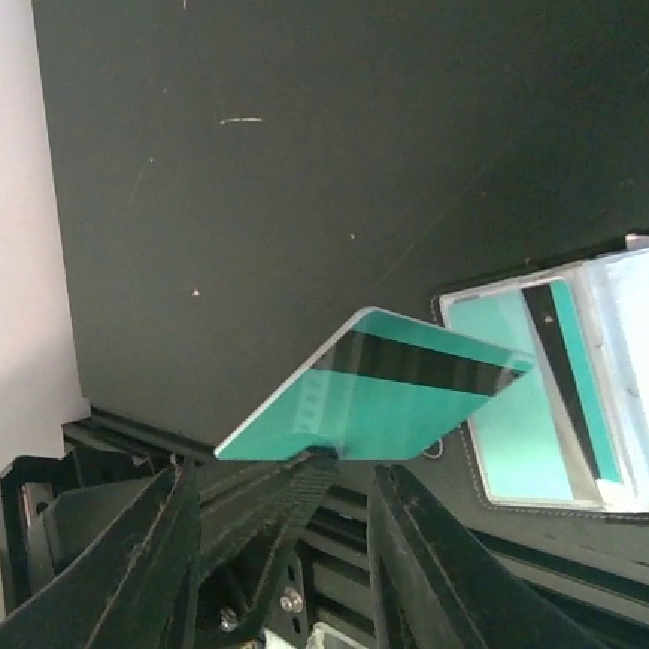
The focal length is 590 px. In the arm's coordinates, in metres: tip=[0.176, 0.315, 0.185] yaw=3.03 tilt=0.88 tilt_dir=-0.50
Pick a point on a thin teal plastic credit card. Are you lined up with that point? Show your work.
Thin teal plastic credit card: pixel (394, 381)
Where the gripper would land if it went straight down: (636, 336)
Error right in the picture ≈ -0.015 m
Error up in the picture ≈ 0.006 m (as if seen from straight overhead; perspective puts the point's pixel below the landing spot)
Picture right, in the arm's axes = (cos(yaw), sin(yaw)) = (cos(3.03), sin(3.03)) = (-0.994, 0.111)
Picture up, in the arm's axes = (-sin(yaw), cos(yaw)) = (-0.111, -0.994)
Move = error right × picture right + error up × picture up = -0.015 × (-0.994, 0.111) + 0.006 × (-0.111, -0.994) = (0.014, -0.008) m
New position = tip + move = (0.176, 0.315) + (0.014, -0.008) = (0.190, 0.307) m
Length of the move = √(0.014² + (-0.008)²) = 0.016 m
Lined up (within 0.02 m)? 0.016 < 0.02, so yes
